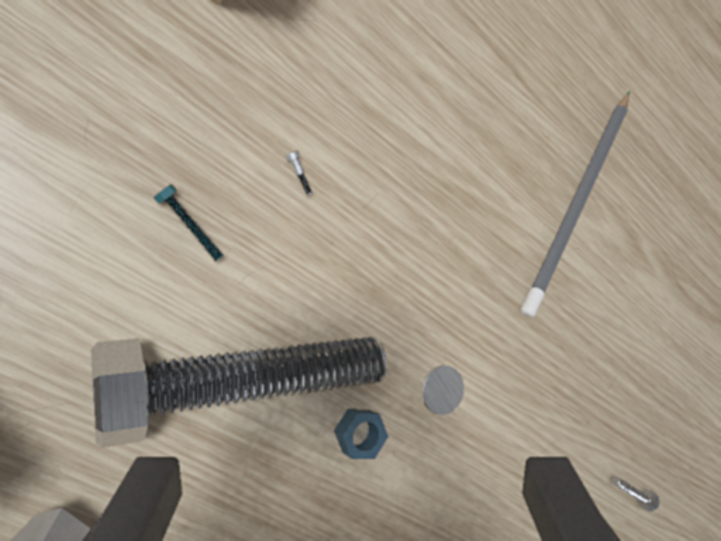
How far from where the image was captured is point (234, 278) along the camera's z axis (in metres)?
0.227

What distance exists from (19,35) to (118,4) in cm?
3.6

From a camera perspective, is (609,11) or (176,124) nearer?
(176,124)

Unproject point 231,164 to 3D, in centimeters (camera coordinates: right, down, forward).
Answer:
(-5.2, -4.3, 22.7)

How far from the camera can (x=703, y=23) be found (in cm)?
36.4

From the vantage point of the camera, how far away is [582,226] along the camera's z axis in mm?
314

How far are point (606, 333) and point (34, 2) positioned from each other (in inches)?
12.23

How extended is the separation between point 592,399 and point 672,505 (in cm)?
9.9

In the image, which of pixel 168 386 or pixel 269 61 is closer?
pixel 168 386

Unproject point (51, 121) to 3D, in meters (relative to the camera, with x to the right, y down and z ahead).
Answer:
(-0.109, -0.052, 0.199)

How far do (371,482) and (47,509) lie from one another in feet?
0.420

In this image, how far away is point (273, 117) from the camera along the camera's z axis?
9.26 inches

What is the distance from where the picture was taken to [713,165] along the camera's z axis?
36.7 cm

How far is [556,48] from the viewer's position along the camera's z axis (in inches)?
12.08

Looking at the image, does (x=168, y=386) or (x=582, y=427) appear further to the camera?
(x=582, y=427)

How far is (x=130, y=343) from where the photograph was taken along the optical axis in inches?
7.60

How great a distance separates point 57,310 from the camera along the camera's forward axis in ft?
0.653
